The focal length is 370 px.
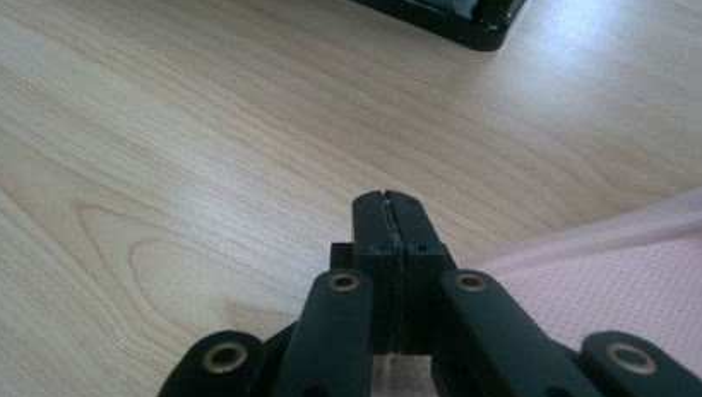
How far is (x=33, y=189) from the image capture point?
138 mm

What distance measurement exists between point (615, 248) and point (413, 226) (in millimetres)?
86

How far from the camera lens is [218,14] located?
19.7cm

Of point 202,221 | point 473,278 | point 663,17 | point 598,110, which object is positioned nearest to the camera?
point 473,278

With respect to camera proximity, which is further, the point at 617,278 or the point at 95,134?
the point at 95,134

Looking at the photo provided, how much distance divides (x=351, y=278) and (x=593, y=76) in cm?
19.0

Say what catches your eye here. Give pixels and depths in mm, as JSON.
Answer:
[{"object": "slipper", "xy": [622, 284], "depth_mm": 116}]

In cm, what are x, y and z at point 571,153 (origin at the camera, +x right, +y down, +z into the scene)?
(9.8, -2.0, 16.4)

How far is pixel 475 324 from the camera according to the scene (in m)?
0.06

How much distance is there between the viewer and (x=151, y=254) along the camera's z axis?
128 mm

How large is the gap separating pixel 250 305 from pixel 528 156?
0.422ft

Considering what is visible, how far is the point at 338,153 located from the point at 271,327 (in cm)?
7.4

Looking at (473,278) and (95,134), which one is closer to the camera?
(473,278)

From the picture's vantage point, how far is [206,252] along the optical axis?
0.13 meters

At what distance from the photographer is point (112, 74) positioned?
17.1cm

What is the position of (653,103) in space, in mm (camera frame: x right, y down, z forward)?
(152, -48, 185)

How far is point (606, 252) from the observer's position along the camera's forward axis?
0.13 meters

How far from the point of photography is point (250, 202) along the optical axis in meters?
0.14
